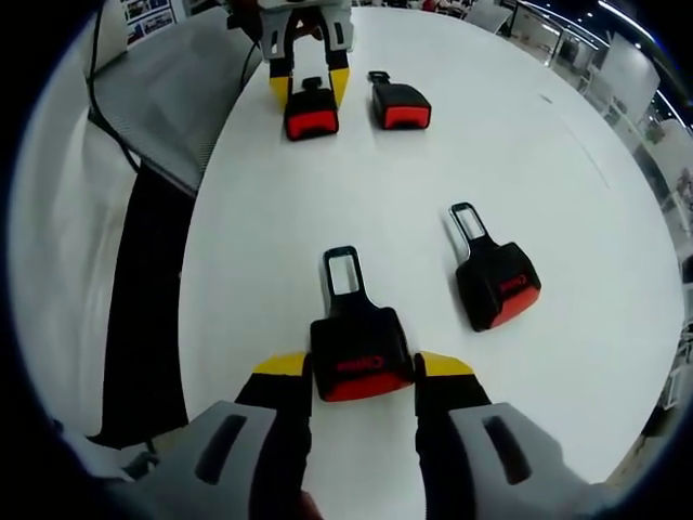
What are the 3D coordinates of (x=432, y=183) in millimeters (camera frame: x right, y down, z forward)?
(69, -65, 181)

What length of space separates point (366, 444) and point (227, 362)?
10.3 centimetres

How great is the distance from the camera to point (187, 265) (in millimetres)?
152

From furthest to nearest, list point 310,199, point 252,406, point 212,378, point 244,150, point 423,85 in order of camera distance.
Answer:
point 423,85 → point 244,150 → point 310,199 → point 212,378 → point 252,406

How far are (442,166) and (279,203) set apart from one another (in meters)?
0.149

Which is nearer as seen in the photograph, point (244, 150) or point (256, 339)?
point (256, 339)

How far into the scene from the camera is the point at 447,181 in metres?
0.183

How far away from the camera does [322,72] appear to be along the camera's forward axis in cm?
27.8

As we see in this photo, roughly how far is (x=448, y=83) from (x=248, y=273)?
15.47 inches

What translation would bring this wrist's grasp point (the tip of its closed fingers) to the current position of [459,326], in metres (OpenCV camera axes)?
(0.066, -0.018, 0.009)

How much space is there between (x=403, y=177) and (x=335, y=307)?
12.3 centimetres

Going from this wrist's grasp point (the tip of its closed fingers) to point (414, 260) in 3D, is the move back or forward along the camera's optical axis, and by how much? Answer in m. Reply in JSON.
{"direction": "forward", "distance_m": 0.028}

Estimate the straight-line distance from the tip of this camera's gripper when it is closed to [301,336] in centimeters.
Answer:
3.9

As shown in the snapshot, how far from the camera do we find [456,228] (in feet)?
0.536

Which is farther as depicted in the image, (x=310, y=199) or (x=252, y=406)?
(x=310, y=199)

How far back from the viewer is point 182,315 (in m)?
0.136

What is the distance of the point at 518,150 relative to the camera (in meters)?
0.213

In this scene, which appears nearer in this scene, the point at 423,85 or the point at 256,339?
the point at 256,339

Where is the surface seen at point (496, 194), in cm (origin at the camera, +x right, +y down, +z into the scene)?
(13.5, -6.1, 17.9)

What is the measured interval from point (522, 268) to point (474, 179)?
10.5 cm

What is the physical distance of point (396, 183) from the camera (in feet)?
0.593

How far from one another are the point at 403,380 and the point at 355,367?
2.6 cm

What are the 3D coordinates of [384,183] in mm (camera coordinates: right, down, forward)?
(27, -63, 181)

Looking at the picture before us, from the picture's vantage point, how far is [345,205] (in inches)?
6.76

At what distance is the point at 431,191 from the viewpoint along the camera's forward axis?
178mm

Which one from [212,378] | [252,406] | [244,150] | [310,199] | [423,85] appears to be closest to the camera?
[252,406]

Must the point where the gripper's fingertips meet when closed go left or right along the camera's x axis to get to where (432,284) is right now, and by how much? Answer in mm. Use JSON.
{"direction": "right", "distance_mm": 49}
